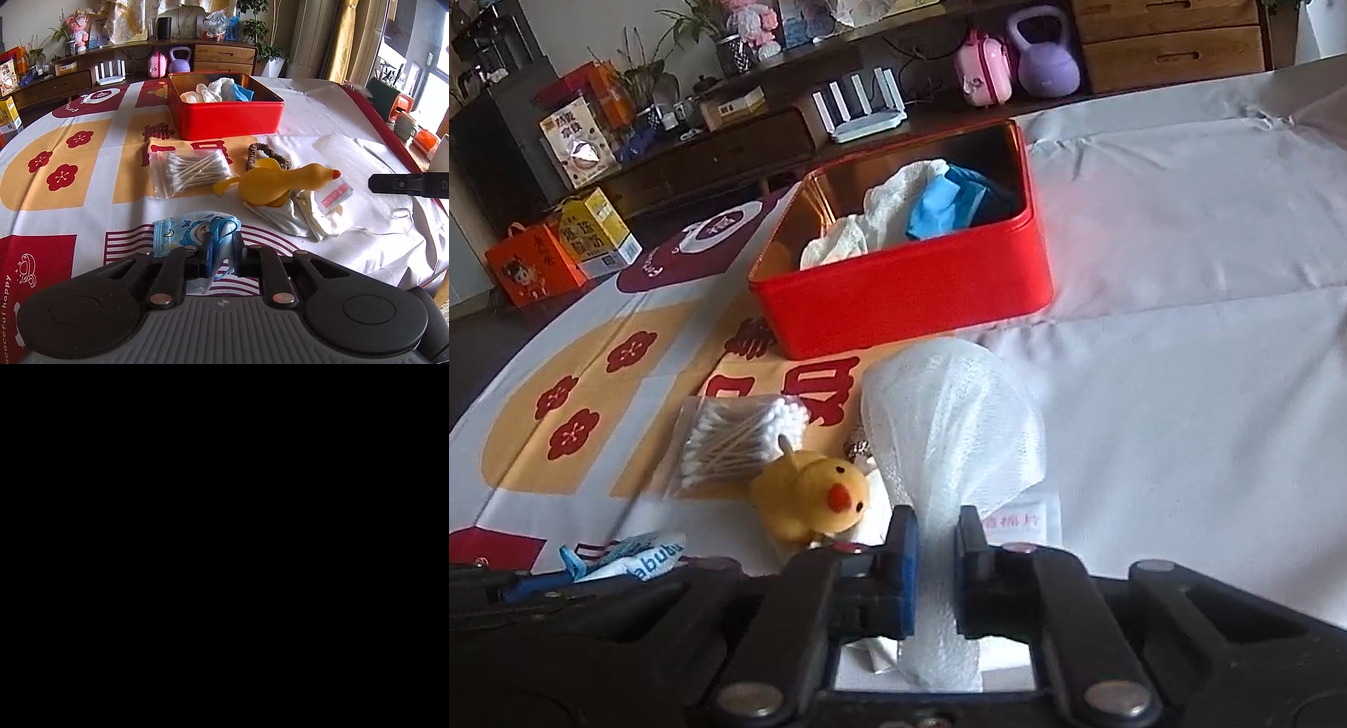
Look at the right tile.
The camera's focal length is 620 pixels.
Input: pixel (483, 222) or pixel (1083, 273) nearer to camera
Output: That's pixel (1083, 273).
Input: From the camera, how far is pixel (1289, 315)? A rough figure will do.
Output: Pixel (1289, 315) sits about 11 inches away.
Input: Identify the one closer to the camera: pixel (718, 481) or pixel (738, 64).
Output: Pixel (718, 481) is nearer.
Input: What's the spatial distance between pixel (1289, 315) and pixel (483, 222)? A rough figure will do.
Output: Somewhere around 121 inches.
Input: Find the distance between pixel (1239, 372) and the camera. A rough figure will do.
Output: Roughly 10 inches from the viewpoint.
